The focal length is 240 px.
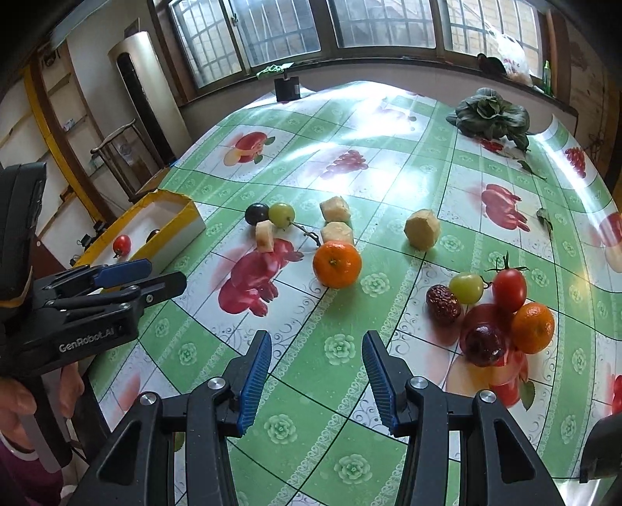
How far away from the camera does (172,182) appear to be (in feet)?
1.244

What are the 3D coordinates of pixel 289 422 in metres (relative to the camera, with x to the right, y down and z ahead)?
(-0.015, 0.093, 0.132)

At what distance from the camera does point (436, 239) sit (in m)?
0.177

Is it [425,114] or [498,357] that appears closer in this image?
[498,357]

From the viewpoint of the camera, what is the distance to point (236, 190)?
12.69 inches

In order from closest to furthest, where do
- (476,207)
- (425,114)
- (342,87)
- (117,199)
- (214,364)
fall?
(214,364) < (476,207) < (425,114) < (342,87) < (117,199)

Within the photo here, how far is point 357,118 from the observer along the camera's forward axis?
1.237ft

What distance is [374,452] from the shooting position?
11.2 centimetres

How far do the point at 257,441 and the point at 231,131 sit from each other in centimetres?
49.9

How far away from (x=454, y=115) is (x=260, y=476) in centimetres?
62.5

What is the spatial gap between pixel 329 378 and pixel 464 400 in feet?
0.317

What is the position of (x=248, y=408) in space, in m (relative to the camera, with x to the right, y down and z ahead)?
(-0.022, 0.046, 0.072)

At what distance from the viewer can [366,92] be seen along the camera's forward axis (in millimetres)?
409

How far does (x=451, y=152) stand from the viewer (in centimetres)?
28.8

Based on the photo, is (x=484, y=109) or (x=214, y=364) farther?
(x=484, y=109)

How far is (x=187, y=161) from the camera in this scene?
1.293 ft

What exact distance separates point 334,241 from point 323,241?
2.6 cm

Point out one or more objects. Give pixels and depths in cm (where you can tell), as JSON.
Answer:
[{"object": "leafy green vegetable", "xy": [490, 114]}, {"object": "date", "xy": [442, 299], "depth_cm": 14.5}, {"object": "tomato", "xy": [508, 289], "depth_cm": 13.0}, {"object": "orange", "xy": [336, 264], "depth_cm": 16.7}, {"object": "grape", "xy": [465, 288], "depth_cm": 14.4}]
